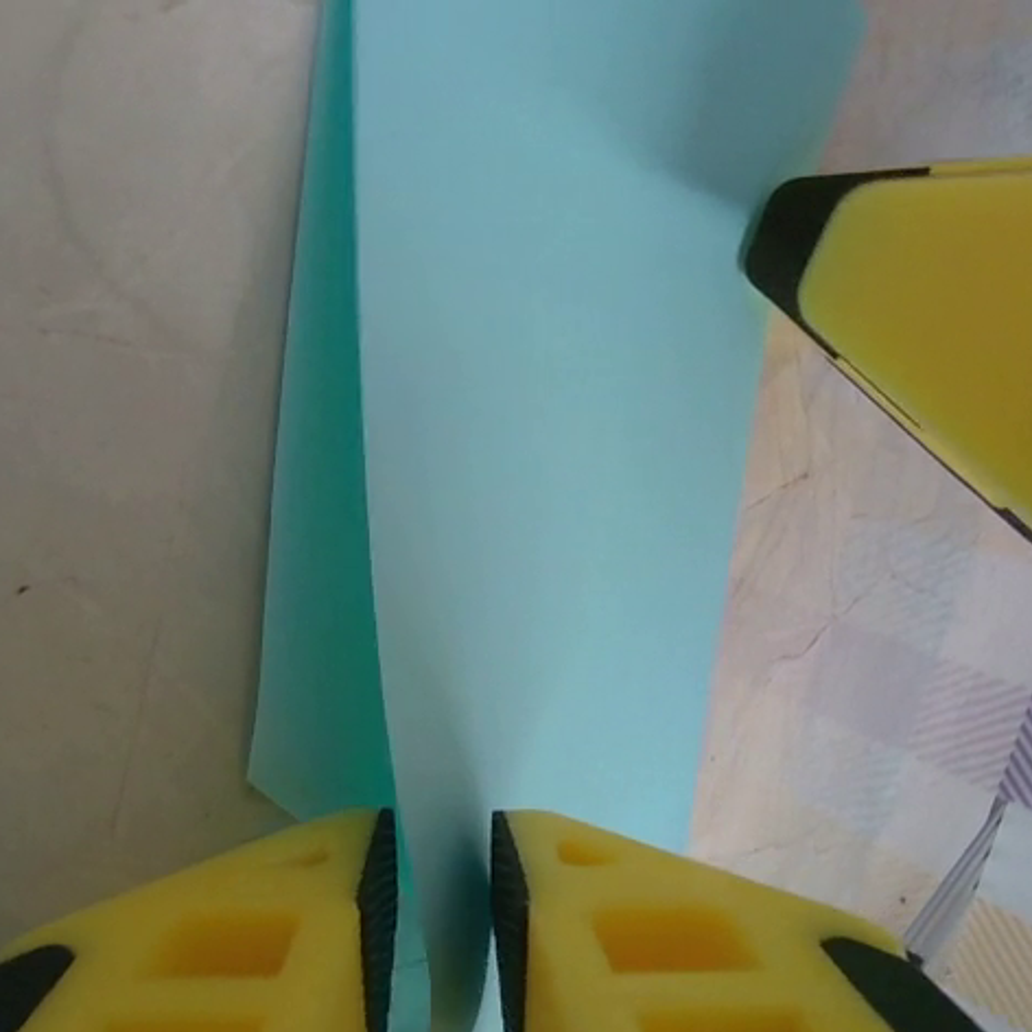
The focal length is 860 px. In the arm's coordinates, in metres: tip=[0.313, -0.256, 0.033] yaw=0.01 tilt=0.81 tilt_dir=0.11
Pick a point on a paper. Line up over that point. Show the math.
Paper: at (558, 440)
Where the gripper would land: (376, 807)
Gap right in the image ≈ 0.032 m
Gap up in the image ≈ 0.037 m
Image right, in the arm's axes = (cos(yaw), sin(yaw)) = (cos(0.01), sin(0.01)) = (1.000, 0.010)
Image up, in the arm's axes = (-sin(yaw), cos(yaw)) = (-0.010, 1.000)
Move = gap right * image right + gap up * image up = 0.032 * (1.000, 0.010) + 0.037 * (-0.010, 1.000) = (0.032, 0.037) m
New position = tip + move = (0.313, -0.256) + (0.032, 0.037) = (0.345, -0.219) m
Distance to move = sqrt(0.032^2 + 0.037^2) = 0.049 m
Lined up already (within 0.02 m)? 0.049 >= 0.02, so no
